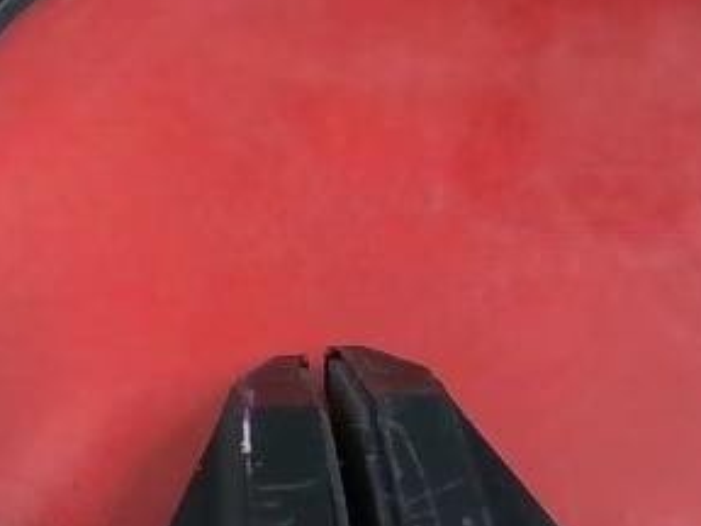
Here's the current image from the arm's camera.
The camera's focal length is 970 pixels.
### How far is the spot at <638, 398> from me, looking through this camera?
[A] 0.112m
[B] 0.214m
[A]

### Find the real distance, not the image one, between the spot at <619, 113> and the spot at <638, 398>.
[A] 0.041m
[B] 0.076m
[A]

### In terms of depth, which comes first from the camera: the spot at <651, 49> or the spot at <91, 512>?
[A] the spot at <651, 49>
[B] the spot at <91, 512>
[B]

### At what distance from the camera does the spot at <682, 186> appear?
[A] 0.064m
[B] 0.128m
[B]

